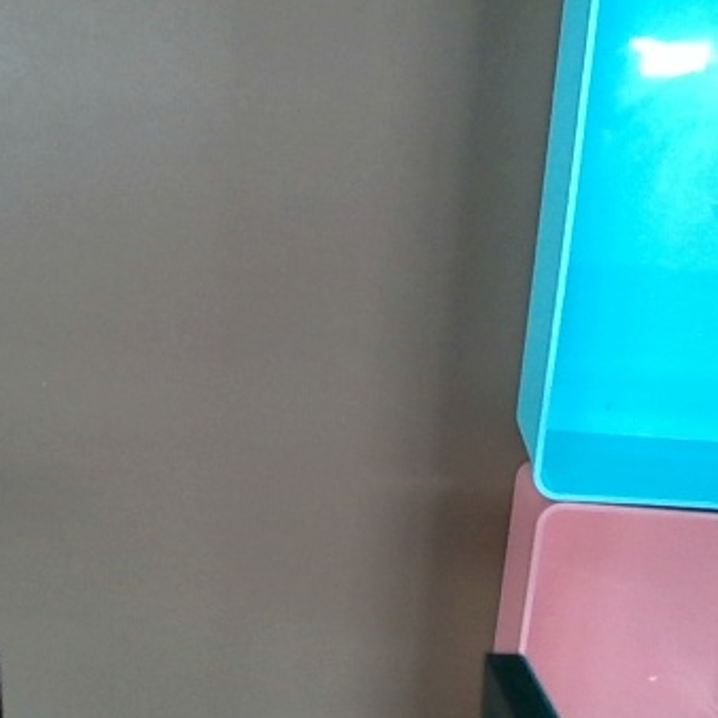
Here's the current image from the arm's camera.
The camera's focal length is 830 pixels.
Vertical direction in the photo, the blue bin seen at column 587, row 71 to the pink bin seen at column 519, row 602: down.
As viewed by the camera, the gripper fingers sit, relative to the blue bin seen at column 587, row 71, on the left.
To bring the pink bin seen at column 519, row 602 to the horizontal middle of the image, push it to the left.
